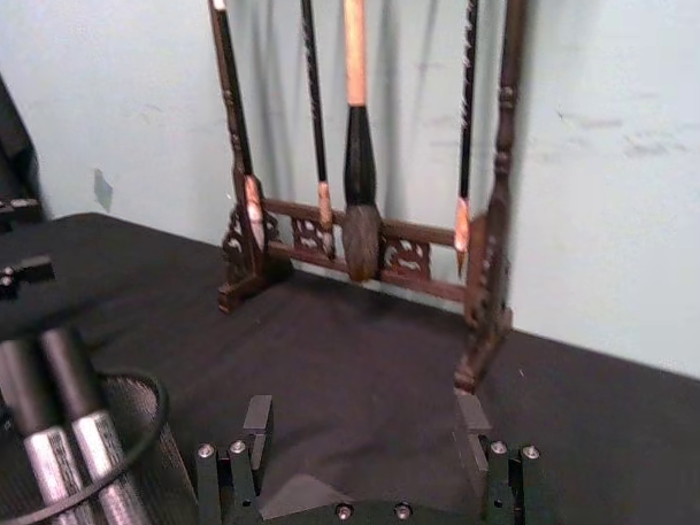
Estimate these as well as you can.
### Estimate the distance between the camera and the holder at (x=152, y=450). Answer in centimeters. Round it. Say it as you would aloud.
Nineteen centimetres

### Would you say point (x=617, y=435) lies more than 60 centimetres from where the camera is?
Nope

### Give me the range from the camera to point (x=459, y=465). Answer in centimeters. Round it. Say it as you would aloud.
Twenty-seven centimetres

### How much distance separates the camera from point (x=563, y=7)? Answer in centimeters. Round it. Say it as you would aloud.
Twenty-nine centimetres

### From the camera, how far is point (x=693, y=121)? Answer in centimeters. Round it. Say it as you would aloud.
Twenty-seven centimetres

